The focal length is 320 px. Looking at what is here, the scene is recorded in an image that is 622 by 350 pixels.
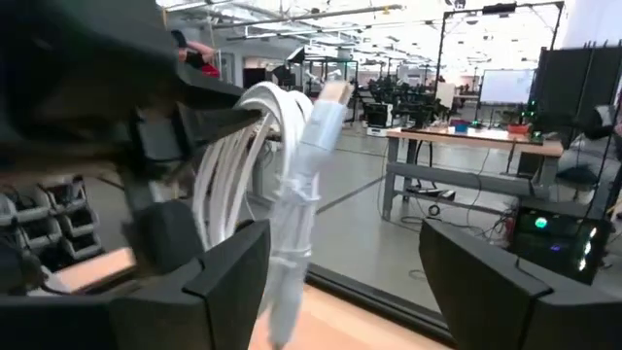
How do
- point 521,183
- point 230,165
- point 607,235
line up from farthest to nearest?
point 521,183
point 607,235
point 230,165

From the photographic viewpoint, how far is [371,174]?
14.714ft

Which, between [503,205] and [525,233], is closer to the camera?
[525,233]

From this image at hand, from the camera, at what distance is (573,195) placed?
2.39m

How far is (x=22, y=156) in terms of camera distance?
0.12 m

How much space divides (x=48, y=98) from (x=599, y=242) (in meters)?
2.67

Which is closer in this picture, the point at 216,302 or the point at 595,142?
the point at 216,302

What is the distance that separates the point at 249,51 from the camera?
5532mm

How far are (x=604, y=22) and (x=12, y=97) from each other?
3.91 meters

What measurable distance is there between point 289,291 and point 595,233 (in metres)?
2.55

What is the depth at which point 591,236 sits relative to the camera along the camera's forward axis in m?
1.96

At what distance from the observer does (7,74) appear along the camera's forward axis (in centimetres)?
10.8

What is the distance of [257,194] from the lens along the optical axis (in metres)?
3.31

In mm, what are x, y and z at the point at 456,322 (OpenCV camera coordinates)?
(38, 39, 82)

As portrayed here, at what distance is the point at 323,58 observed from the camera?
5371 millimetres

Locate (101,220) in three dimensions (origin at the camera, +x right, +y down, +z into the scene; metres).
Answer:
(-1.759, 0.364, 2.582)

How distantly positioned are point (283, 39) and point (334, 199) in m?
3.41

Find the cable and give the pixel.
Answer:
[291, 194]
